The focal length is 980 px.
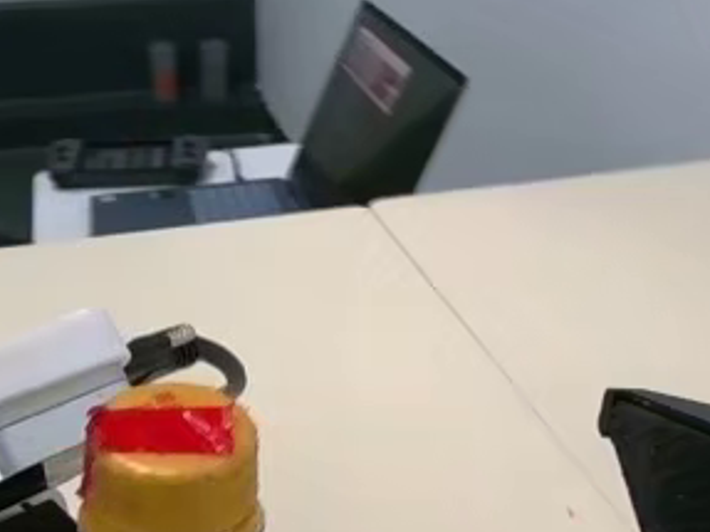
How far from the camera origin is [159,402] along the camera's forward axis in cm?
15.8

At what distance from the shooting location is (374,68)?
1.013 m

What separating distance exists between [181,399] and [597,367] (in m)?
0.418

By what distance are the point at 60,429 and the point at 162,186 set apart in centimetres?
96.9

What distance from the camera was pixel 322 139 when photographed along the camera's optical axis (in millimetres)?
1082

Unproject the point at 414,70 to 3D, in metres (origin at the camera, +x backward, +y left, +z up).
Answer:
(-0.942, -0.051, 0.181)

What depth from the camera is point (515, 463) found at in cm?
46.9

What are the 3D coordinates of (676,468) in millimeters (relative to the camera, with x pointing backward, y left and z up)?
(-97, -30, -19)

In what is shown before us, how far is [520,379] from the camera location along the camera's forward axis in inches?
20.95

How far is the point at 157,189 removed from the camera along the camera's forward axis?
1.137 metres

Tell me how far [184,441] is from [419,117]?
2.579ft

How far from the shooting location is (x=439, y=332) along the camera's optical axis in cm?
57.6

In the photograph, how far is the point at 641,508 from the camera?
104mm

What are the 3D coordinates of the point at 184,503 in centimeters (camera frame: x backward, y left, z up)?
(-14.5, 2.6, -3.6)

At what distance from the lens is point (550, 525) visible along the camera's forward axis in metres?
0.431
